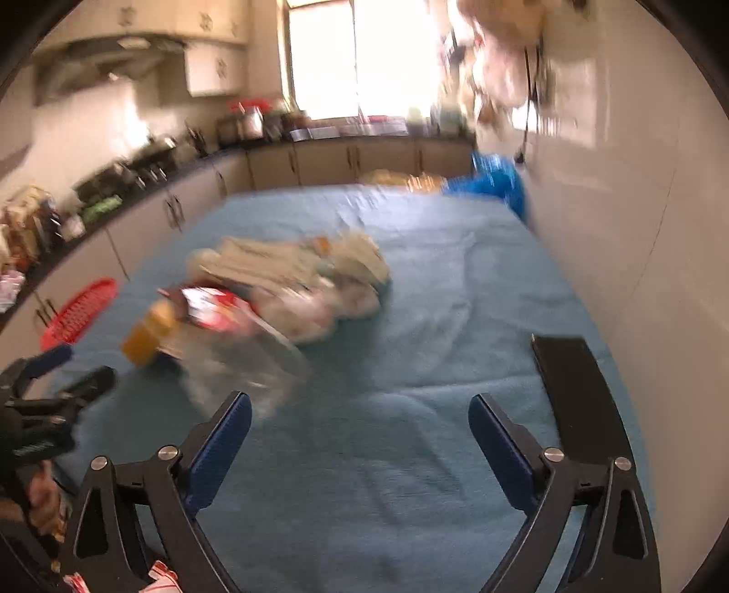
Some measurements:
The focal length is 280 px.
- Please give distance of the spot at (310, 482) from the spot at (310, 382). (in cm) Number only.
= 8.7
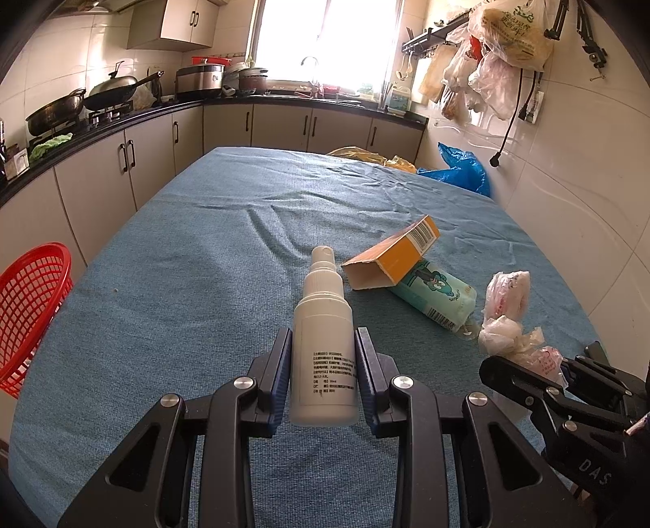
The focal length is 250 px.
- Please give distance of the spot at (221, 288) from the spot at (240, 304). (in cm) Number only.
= 2.3
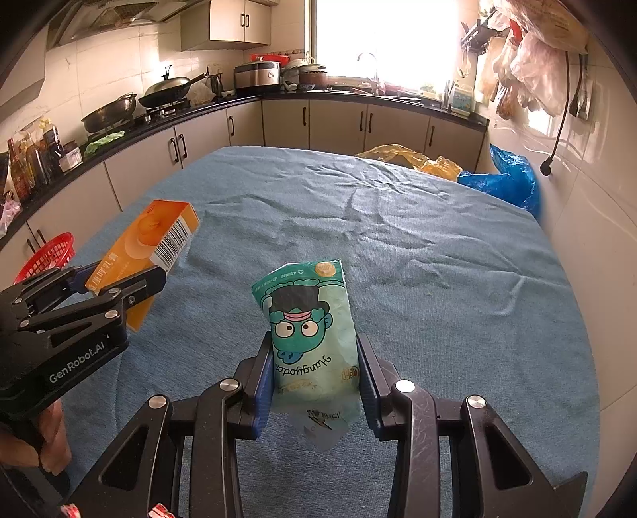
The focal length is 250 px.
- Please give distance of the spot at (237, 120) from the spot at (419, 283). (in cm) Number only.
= 150.2
